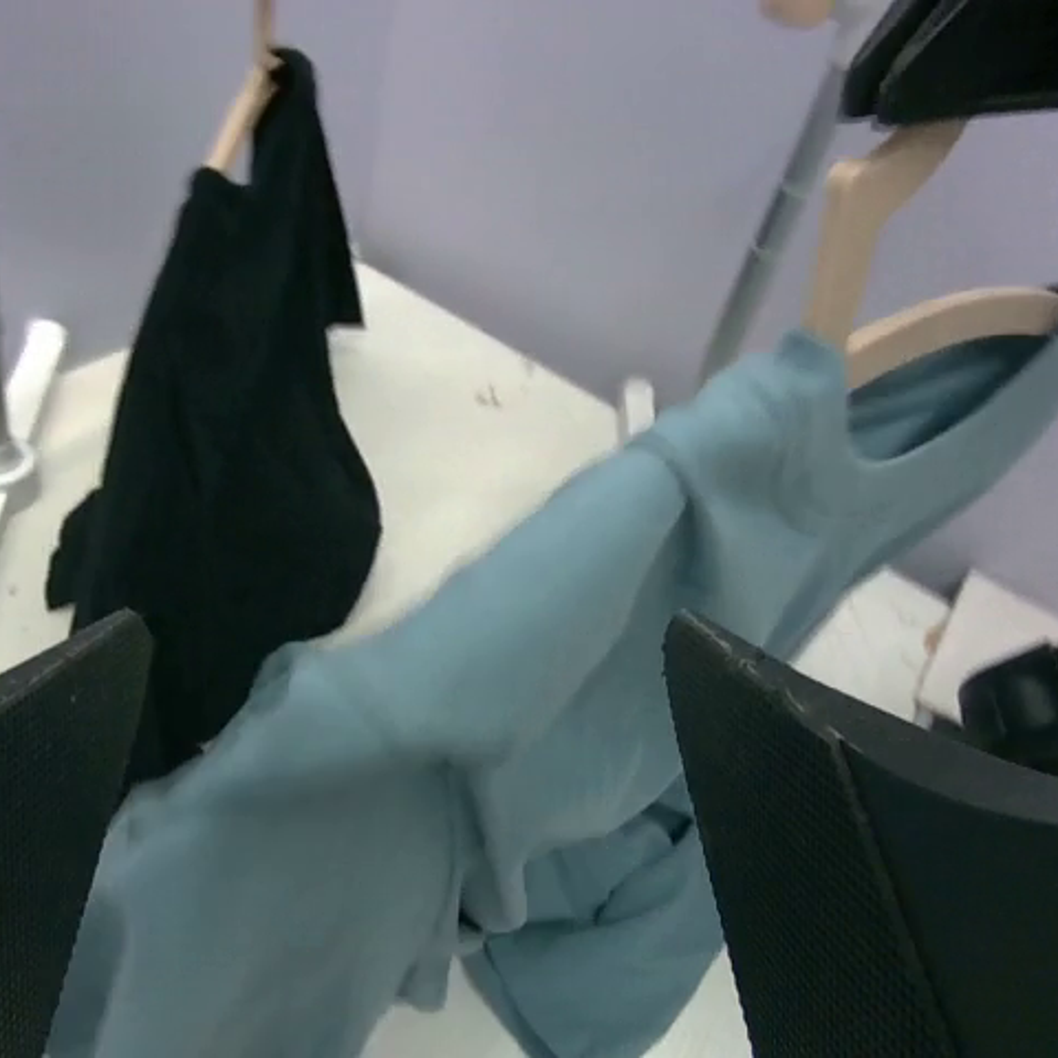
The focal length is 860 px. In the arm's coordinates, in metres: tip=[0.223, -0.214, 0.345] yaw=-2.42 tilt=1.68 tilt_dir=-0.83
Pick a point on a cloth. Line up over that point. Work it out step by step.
Cloth: pixel (452, 783)
Going straight down, the gripper lands at: (341, 894)
Error right in the image: about 0.022 m
Error up in the image: about 0.016 m
Image right, in the arm's axes = (cos(yaw), sin(yaw)) = (cos(-2.42), sin(-2.42)) = (-0.751, -0.661)
Image up, in the arm's axes = (-sin(yaw), cos(yaw)) = (0.661, -0.751)
Move = error right * image right + error up * image up = 0.022 * (-0.751, -0.661) + 0.016 * (0.661, -0.751) = (-0.006, -0.027) m
Goal = tip + move = (0.223, -0.214) + (-0.006, -0.027) = (0.217, -0.241) m
Length of the move = sqrt((-0.006)^2 + (-0.027)^2) = 0.028 m
Lined up to begin with (within 0.02 m)? 0.028 >= 0.02, so no
